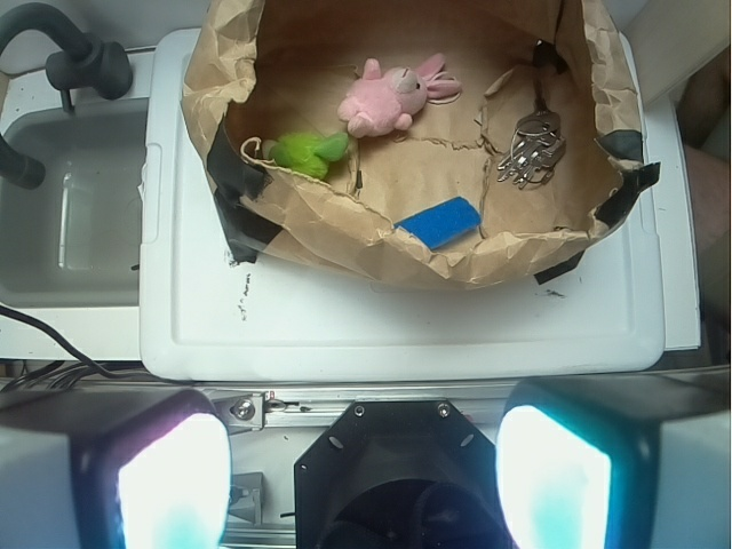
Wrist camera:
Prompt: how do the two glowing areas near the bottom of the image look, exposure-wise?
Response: very bright and overexposed

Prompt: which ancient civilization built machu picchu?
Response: the inca

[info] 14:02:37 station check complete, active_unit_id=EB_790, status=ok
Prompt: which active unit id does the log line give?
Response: the active unit id is EB_790.

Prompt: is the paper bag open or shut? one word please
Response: open

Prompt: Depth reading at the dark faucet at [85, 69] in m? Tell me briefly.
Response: The estimated depth of the dark faucet at [85, 69] from the camera is 0.285 meters.

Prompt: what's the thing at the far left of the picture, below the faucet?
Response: a small grey sink

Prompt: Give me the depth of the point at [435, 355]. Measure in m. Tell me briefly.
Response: The point at [435, 355] is at a depth of 0.284 meters.

